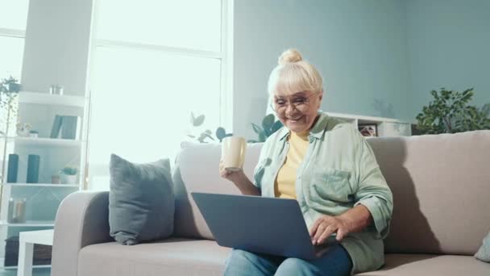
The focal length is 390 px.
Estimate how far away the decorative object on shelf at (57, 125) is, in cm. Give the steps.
Endpoints: (59, 114), (53, 138)
Physical size ≈ 19.5 cm
Size in the image = sqrt((59 - 53)^2 + (138 - 114)^2) = 25 px
Depth = focal length * physical size / size in the image = 390 * 19.5 / 25 = 304.2 cm
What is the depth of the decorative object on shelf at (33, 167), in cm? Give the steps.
Endpoints: (34, 154), (32, 183)
Physical size ≈ 22.7 cm
Size in the image = sqrt((34 - 32)^2 + (183 - 154)^2) = 29 px
Depth = focal length * physical size / size in the image = 390 * 22.7 / 29 = 305.3 cm
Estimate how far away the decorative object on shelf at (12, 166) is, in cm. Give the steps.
Endpoints: (13, 153), (11, 182)
Physical size ≈ 22.3 cm
Size in the image = sqrt((13 - 11)^2 + (182 - 153)^2) = 29 px
Depth = focal length * physical size / size in the image = 390 * 22.3 / 29 = 299.9 cm
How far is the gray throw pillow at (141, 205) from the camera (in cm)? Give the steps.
Endpoints: (125, 159), (126, 245)
Physical size ≈ 34.8 cm
Size in the image = sqrt((126 - 125)^2 + (245 - 159)^2) = 86 px
Depth = focal length * physical size / size in the image = 390 * 34.8 / 86 = 157.8 cm
